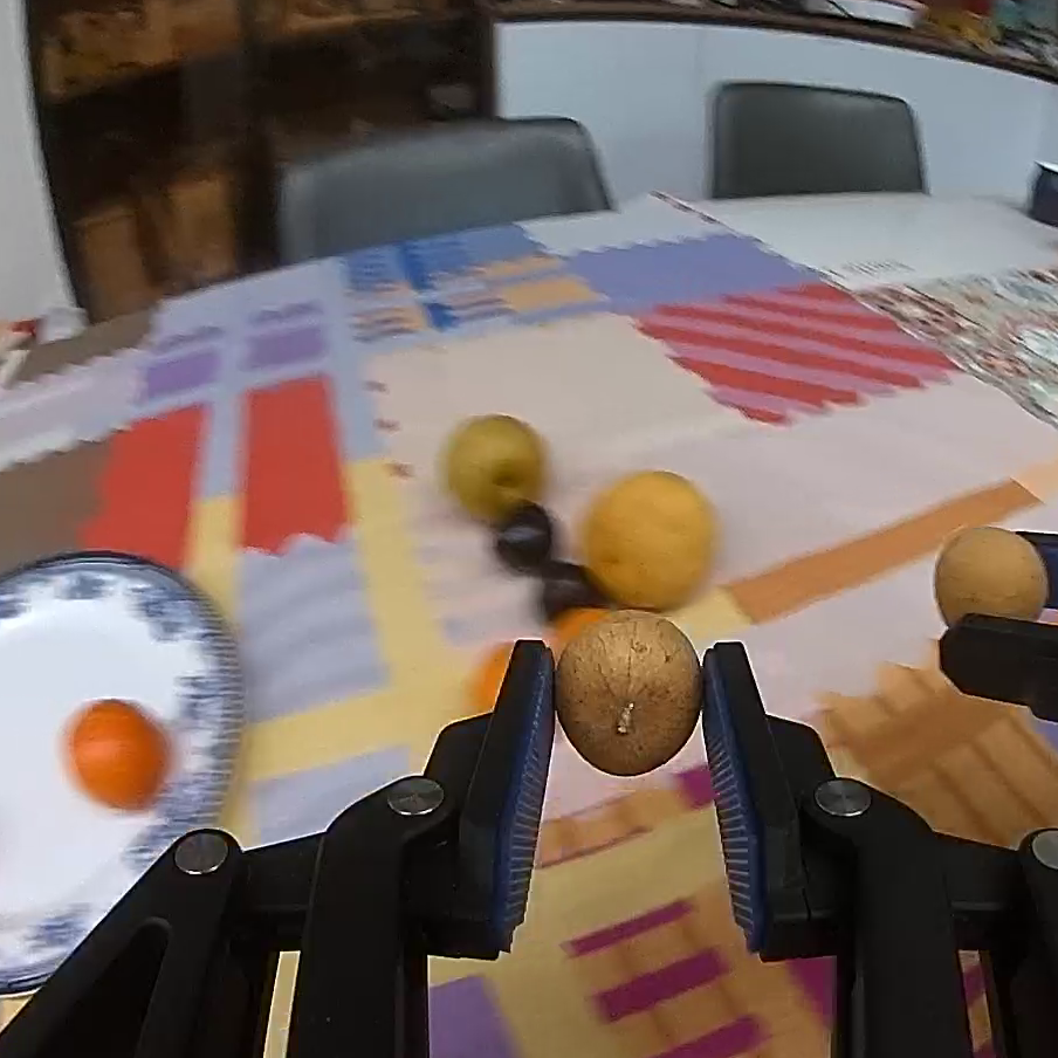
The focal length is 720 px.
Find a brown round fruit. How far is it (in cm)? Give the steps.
Location: (625, 670)
Edges: (627, 611), (627, 775)
Apparent size = 775 - 611 = 164 px
Actual size ≈ 2.8 cm
Distance from the camera = focal length * actual size / apparent size = 720 * 2.8 / 164 = 12.3 cm
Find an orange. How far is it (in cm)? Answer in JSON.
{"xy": [118, 749], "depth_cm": 17.7}
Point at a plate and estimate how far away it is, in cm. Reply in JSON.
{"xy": [151, 627], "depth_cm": 24.7}
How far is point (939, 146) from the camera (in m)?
1.479
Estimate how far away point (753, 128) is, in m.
0.927
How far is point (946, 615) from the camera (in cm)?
15.2
